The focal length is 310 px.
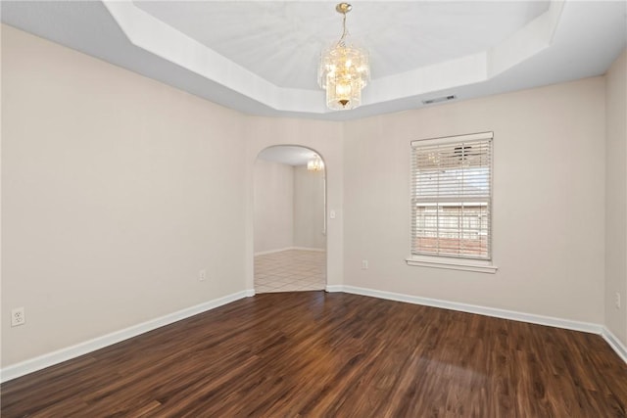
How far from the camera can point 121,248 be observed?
301 centimetres

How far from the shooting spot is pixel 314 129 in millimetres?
4723

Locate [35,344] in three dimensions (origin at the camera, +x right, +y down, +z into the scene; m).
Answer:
(-2.21, 1.08, 2.43)

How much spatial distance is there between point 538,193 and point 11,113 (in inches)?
195

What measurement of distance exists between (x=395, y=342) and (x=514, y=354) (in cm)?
101

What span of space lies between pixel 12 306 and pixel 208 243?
190 centimetres

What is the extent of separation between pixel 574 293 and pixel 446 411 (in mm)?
2375

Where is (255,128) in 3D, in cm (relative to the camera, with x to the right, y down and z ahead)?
(-87, -119, 454)

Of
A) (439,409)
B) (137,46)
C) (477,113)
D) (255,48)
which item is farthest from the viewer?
(477,113)

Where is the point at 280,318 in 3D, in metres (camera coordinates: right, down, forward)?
(-0.38, 1.28, 3.56)

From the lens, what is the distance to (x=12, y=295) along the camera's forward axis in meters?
2.31

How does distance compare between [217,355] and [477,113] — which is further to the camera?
[477,113]

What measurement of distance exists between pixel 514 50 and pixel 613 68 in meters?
0.93

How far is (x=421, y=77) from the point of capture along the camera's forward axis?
11.9ft

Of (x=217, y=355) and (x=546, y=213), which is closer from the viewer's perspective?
(x=217, y=355)

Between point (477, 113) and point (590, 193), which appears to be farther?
point (477, 113)

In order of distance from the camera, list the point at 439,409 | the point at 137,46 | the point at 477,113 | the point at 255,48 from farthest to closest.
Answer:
the point at 477,113 → the point at 255,48 → the point at 137,46 → the point at 439,409

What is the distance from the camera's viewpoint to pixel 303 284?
5.19 metres

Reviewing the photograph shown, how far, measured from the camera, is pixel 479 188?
3787mm

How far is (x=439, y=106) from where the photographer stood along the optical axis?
4.00 m

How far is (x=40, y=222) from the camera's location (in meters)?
2.46

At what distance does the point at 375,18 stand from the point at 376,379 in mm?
2933

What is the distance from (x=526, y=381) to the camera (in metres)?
2.25
